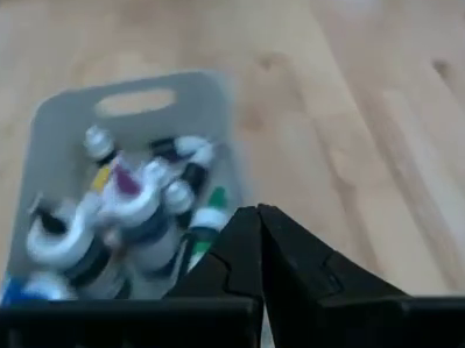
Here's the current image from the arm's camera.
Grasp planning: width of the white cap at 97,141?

21 mm

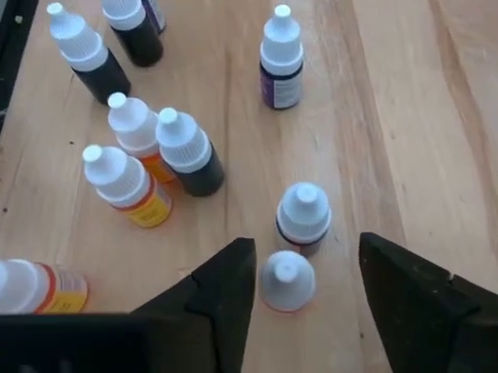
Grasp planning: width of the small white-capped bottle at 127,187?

17 mm

